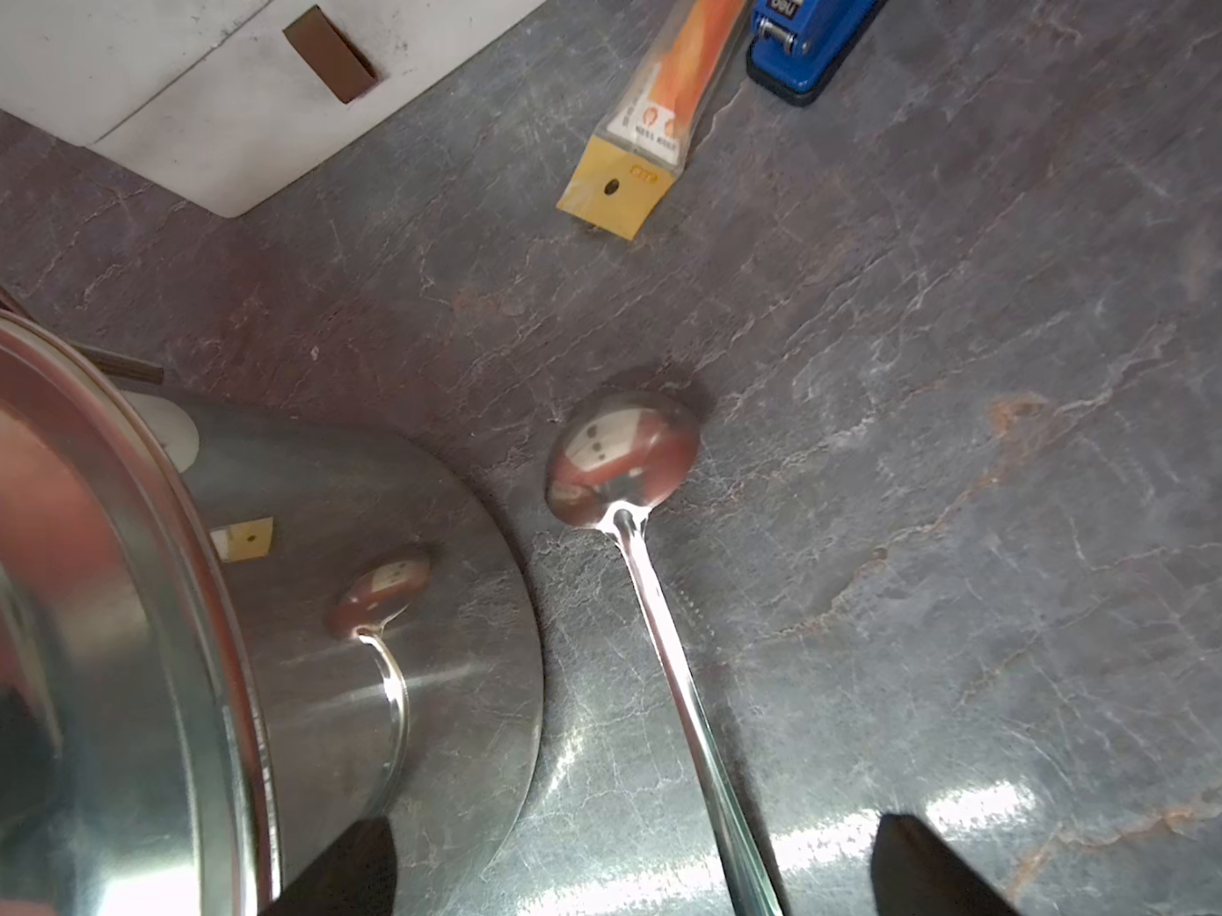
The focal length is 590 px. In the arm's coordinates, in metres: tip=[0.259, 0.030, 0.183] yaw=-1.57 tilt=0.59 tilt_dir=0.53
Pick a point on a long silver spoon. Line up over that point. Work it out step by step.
Long silver spoon: pixel (682, 694)
Where the gripper would land: (755, 657)
Gap right in the picture ≈ -0.031 m
Gap up in the picture ≈ -0.016 m
Picture right, in the arm's axes = (cos(yaw), sin(yaw)) = (cos(-1.57), sin(-1.57)) = (0.001, -1.000)
Picture up, in the arm's axes = (-sin(yaw), cos(yaw)) = (1.000, 0.001)
Move = gap right × picture right + gap up × picture up = -0.031 × (0.001, -1.000) + (-0.016) × (1.000, 0.001) = (-0.016, 0.031) m
New position = tip + move = (0.259, 0.030) + (-0.016, 0.031) = (0.243, 0.061) m
Length of the move = √((-0.016)² + 0.031²) = 0.035 m
Already lined up (within 0.02 m)? 0.035 ≥ 0.02, so no
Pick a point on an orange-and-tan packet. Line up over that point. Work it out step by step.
Orange-and-tan packet: pixel (655, 111)
Where the gripper would land: (755, 657)
Gap right in the picture ≈ -0.041 m
Gap up in the picture ≈ 0.224 m
Picture right, in the arm's axes = (cos(yaw), sin(yaw)) = (cos(-1.57), sin(-1.57)) = (0.001, -1.000)
Picture up, in the arm's axes = (-sin(yaw), cos(yaw)) = (1.000, 0.001)
Move = gap right × picture right + gap up × picture up = -0.041 × (0.001, -1.000) + 0.224 × (1.000, 0.001) = (0.224, 0.041) m
New position = tip + move = (0.259, 0.030) + (0.224, 0.041) = (0.483, 0.071) m
Length of the move = √(0.224² + 0.041²) = 0.228 m
Already lined up (within 0.02 m)? 0.228 ≥ 0.02, so no
